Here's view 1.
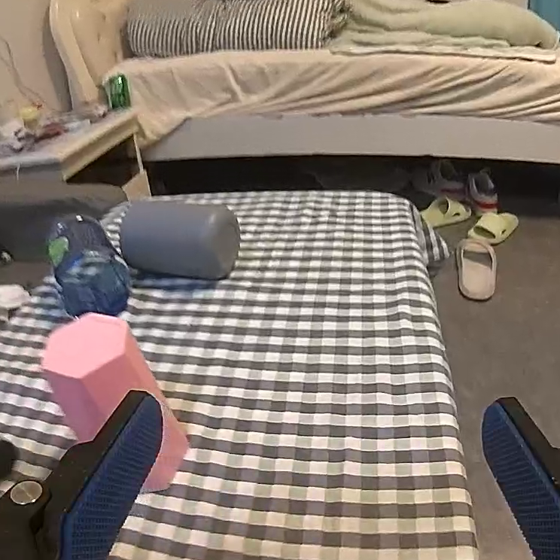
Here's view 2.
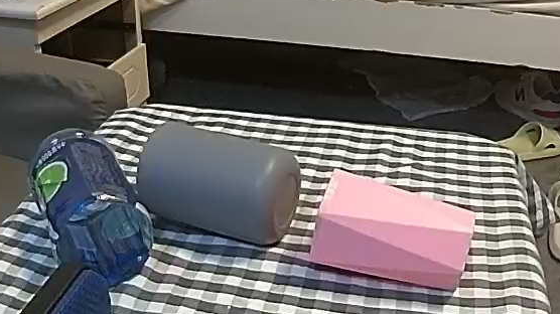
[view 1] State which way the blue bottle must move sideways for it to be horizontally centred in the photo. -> Right
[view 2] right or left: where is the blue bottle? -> Left
